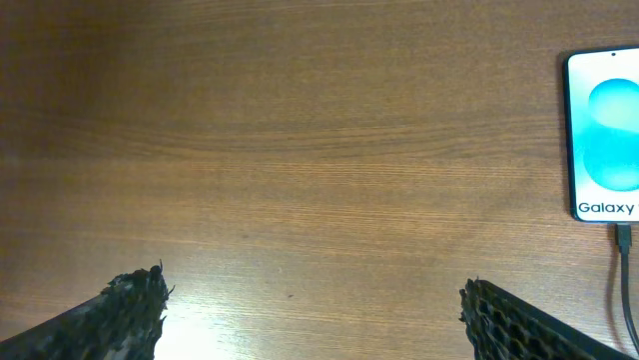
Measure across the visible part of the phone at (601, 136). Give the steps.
Real size ≈ 15.8 cm
Opposite edges: (601, 51), (601, 221)
Size in pixels = 221 - 51 = 170 px
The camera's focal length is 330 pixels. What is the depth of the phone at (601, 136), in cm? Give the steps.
Distance = focal length * real size / size in pixels = 330 * 15.8 / 170 = 30.7 cm
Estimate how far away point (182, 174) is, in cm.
39.1
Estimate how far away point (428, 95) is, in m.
0.336
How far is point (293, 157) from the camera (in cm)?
36.3
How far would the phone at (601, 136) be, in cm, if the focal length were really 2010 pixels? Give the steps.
Distance = focal length * real size / size in pixels = 2010 * 15.8 / 170 = 186.8 cm
